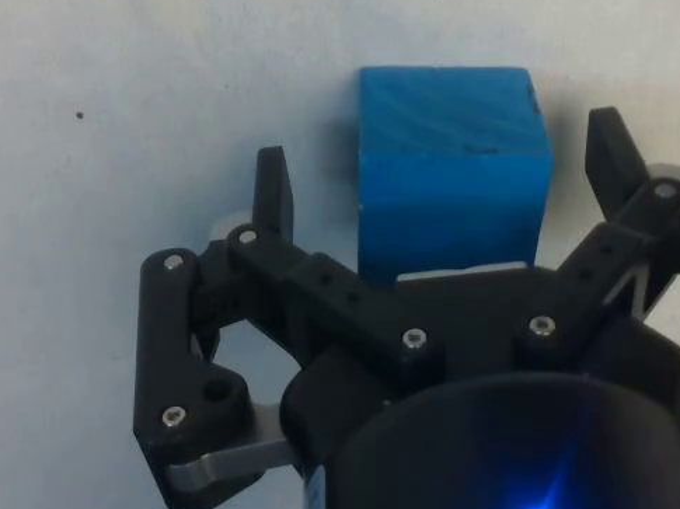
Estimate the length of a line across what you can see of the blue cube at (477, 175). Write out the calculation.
Real size ~ 4.8 cm
Endpoints: (359, 175), (550, 175)
Size in pixels = 550 - 359 = 191 px
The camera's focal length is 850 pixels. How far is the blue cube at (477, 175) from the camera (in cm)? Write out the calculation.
Depth = focal length * real size / size in pixels = 850 * 4.8 / 191 = 21.4 cm
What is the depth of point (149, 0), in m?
0.240
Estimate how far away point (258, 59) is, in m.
0.250
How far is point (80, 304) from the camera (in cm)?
31.3
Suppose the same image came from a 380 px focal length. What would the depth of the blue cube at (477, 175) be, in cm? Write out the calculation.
Depth = focal length * real size / size in pixels = 380 * 4.8 / 191 = 9.5 cm
